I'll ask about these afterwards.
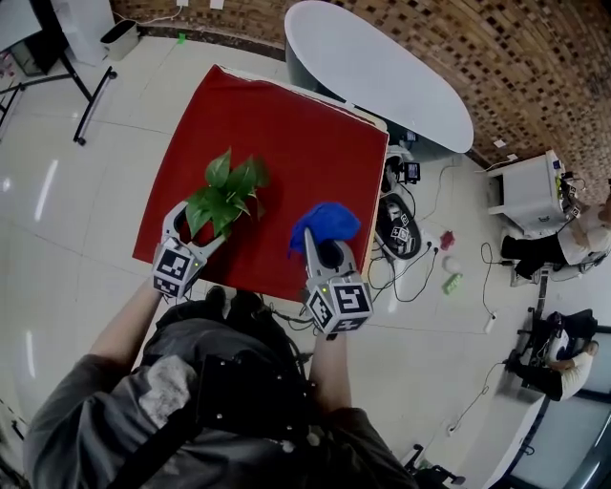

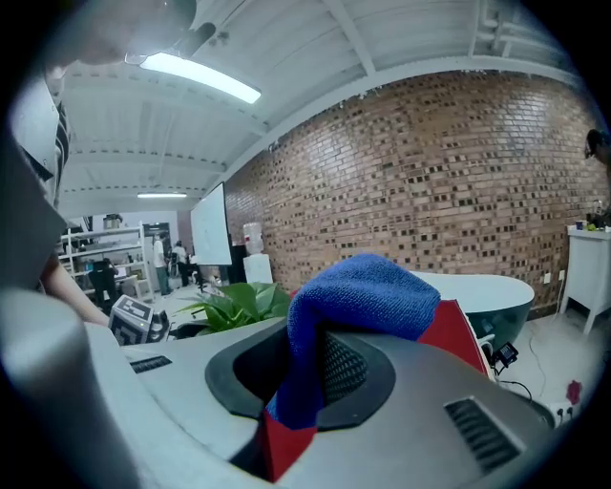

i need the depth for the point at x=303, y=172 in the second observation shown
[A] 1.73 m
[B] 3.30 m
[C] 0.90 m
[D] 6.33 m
A
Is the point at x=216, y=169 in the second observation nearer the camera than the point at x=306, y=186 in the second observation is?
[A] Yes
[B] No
B
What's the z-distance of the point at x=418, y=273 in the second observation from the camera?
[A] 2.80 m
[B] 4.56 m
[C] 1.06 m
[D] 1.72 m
C
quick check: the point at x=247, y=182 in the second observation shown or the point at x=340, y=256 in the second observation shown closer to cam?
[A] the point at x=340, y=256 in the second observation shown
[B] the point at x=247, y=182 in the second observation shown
A
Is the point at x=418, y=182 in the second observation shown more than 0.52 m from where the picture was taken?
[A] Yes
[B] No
A
